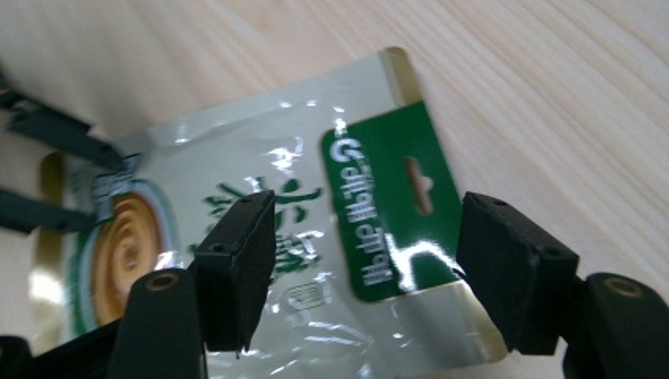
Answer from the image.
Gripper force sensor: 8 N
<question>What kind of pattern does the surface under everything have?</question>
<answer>Pale wood grain</answer>
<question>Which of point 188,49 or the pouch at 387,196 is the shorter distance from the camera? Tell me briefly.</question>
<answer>Looks like the pouch at 387,196.</answer>
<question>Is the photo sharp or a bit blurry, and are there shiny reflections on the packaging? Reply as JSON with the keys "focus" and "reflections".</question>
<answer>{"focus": "a bit blurry", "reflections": true}</answer>
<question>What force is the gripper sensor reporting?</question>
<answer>8 N</answer>
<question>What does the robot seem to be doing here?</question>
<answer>Reaching to grasp a packet</answer>
